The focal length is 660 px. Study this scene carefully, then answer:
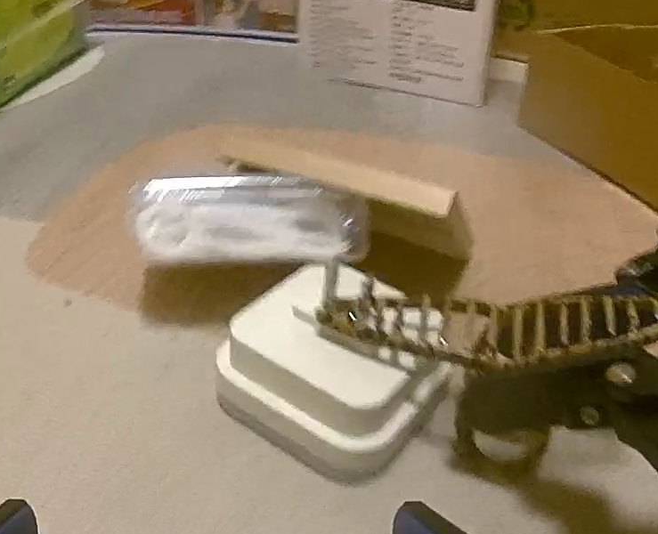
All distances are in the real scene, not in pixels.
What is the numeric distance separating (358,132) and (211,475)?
0.248 metres

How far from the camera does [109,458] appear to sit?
18.9 centimetres

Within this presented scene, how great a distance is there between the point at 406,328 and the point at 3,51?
35.3 cm

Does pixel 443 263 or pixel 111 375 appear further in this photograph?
pixel 443 263

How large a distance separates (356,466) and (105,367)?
9.6cm

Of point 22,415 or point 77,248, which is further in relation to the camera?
point 77,248

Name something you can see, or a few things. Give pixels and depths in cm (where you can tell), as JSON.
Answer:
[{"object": "white box", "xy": [324, 391], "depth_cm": 17.9}, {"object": "tilted flat tan box", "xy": [413, 213], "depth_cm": 22.8}, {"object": "clear plastic package", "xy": [244, 222]}]

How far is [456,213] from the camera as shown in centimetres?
21.5

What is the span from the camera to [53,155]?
35.0 cm

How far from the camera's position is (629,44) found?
1.446 feet

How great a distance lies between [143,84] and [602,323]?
36.5 centimetres

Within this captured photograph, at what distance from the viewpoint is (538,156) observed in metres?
0.381

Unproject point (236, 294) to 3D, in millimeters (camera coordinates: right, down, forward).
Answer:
(-36, 10, 257)

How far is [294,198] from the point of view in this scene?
22.8cm

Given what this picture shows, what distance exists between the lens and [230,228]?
22.6 centimetres

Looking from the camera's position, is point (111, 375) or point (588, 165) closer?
point (111, 375)

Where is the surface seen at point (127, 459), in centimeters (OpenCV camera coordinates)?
(-6.1, 5.8, 18.9)

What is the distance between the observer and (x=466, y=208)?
325mm
